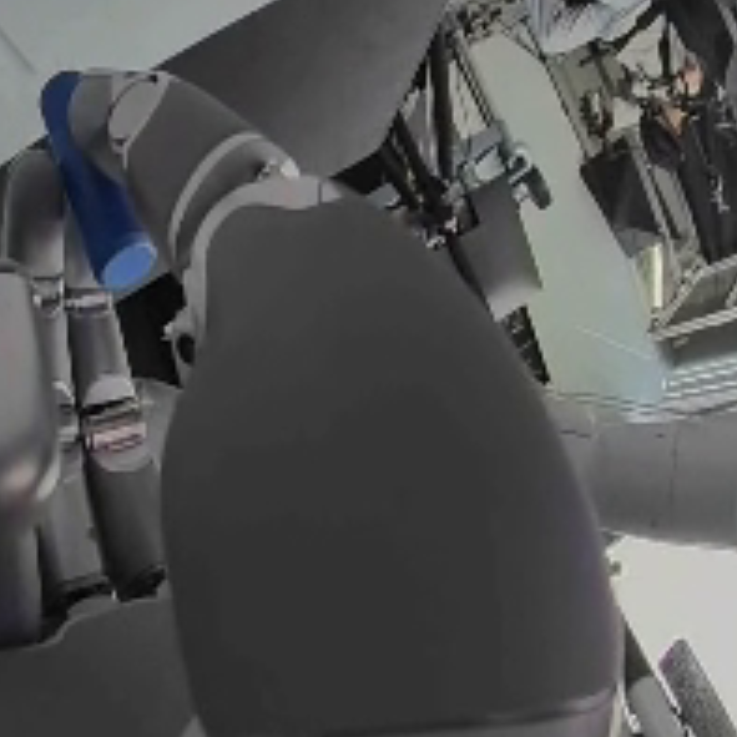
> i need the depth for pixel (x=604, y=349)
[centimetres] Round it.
326 centimetres
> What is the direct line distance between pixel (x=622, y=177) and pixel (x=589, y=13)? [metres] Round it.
0.93 metres
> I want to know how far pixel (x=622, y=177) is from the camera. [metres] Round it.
2.81 metres
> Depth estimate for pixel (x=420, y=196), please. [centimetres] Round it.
86 centimetres
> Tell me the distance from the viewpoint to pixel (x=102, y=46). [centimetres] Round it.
20 centimetres
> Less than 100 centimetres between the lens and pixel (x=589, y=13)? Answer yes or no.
no
